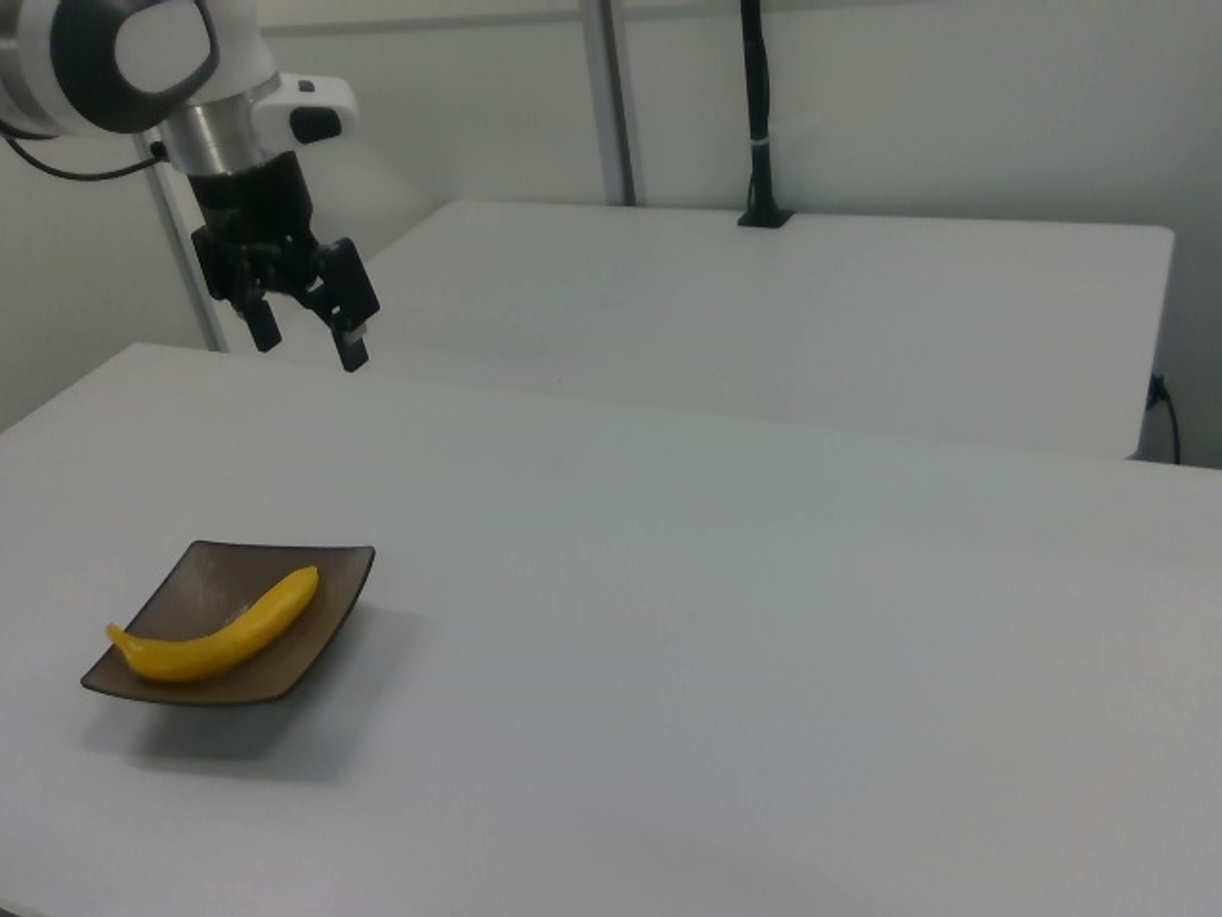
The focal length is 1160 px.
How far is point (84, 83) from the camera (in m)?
0.641
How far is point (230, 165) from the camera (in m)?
0.764
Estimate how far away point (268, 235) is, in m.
0.804
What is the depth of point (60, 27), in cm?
62.9
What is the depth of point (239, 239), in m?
0.803
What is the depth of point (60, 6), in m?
0.629
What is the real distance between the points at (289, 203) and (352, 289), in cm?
7.2
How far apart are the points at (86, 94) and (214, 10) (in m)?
0.112
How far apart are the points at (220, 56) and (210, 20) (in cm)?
2.3
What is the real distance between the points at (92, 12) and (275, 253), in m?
0.224
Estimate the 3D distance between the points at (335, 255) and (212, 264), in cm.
12.8
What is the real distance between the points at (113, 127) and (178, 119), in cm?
8.2
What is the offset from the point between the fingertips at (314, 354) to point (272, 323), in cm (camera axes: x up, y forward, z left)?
2.6, 1.5, 3.7
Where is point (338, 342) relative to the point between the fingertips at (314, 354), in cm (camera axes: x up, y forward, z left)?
0.4, -4.6, -3.0
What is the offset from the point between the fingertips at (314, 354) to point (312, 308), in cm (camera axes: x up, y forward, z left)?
2.8, -6.3, -1.5
